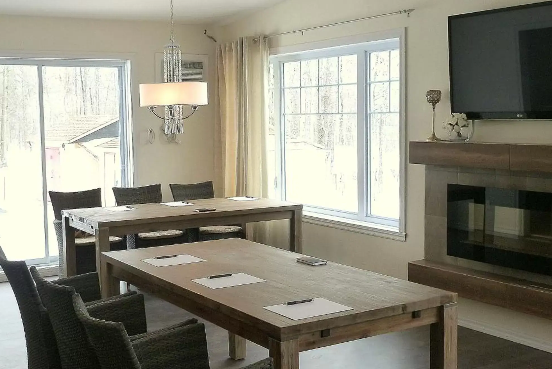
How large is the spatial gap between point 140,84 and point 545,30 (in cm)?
367

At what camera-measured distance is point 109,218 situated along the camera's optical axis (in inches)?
206

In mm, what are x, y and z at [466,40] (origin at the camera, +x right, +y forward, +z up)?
(1267, 5049, 963)

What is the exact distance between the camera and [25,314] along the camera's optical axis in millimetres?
3292

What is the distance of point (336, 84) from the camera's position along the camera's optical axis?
21.5 ft

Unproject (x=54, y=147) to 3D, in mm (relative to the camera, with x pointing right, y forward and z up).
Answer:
(-2160, 7028, 361)

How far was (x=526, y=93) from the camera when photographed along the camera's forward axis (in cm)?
470

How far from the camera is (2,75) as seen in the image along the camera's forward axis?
22.1 feet

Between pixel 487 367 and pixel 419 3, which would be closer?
pixel 487 367

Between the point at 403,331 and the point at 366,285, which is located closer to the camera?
the point at 366,285

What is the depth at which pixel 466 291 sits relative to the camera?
16.2 ft

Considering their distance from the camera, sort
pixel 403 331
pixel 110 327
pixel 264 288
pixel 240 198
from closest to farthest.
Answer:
pixel 110 327 → pixel 264 288 → pixel 403 331 → pixel 240 198

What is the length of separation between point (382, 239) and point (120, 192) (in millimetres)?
2346

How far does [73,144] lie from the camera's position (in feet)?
23.4

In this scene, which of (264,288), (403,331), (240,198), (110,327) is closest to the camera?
(110,327)

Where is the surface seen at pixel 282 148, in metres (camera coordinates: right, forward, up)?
(0.06, 7.32, 0.36)

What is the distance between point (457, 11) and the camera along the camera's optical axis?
205 inches

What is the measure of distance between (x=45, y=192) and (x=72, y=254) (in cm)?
146

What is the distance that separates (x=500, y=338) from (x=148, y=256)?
2503 millimetres

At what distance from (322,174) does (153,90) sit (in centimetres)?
210

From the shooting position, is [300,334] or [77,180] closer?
[300,334]

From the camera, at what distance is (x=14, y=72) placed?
267 inches

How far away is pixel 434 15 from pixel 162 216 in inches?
96.2
